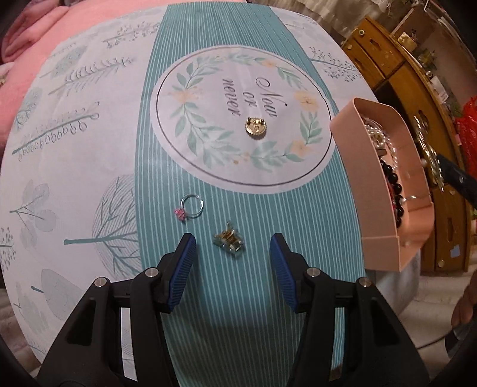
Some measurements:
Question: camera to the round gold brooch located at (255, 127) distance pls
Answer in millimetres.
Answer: around 162 millimetres

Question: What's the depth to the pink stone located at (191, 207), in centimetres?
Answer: around 13.9 centimetres

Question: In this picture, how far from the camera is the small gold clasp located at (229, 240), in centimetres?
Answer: around 13.3 centimetres

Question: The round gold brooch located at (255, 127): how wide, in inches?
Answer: around 0.8 inches

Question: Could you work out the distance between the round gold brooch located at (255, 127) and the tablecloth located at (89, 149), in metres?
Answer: around 0.164 metres

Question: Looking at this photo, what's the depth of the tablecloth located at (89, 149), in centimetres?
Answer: around 13.6 centimetres

